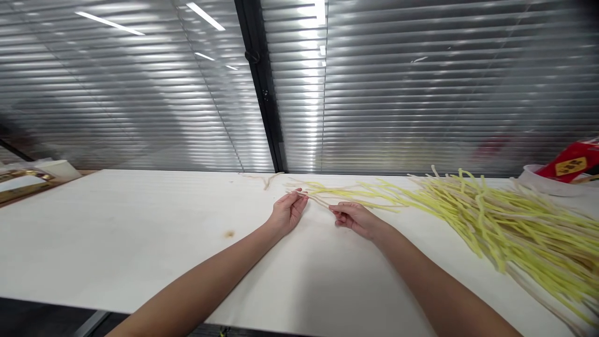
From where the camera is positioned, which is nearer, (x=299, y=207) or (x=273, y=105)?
(x=299, y=207)

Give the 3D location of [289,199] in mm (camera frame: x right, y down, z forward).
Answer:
(-35, 97, 331)

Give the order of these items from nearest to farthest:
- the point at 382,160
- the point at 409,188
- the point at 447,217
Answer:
the point at 447,217 < the point at 409,188 < the point at 382,160

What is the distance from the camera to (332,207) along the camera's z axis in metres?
0.327

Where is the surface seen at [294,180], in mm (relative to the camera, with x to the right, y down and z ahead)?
(-37, 63, 508)

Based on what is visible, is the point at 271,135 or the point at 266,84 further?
the point at 271,135

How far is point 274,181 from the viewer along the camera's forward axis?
51.2cm

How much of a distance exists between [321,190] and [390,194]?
20.6 cm

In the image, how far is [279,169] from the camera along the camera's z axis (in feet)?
1.893

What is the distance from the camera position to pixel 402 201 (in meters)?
0.410

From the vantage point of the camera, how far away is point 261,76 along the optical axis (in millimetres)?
372

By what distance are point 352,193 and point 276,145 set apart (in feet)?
1.059

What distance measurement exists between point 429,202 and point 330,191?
26.3 centimetres

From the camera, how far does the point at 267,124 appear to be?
1.485ft

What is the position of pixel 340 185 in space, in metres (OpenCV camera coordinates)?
(0.115, 0.080, 0.487)

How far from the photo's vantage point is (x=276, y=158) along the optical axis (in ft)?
1.779

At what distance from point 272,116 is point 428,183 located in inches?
22.13

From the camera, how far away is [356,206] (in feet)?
1.121

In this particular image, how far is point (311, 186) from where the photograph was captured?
481mm

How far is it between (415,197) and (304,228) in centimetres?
33.3

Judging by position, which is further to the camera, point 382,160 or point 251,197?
point 382,160

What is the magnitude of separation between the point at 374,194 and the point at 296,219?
0.834ft

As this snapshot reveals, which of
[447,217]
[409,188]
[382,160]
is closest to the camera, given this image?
[447,217]
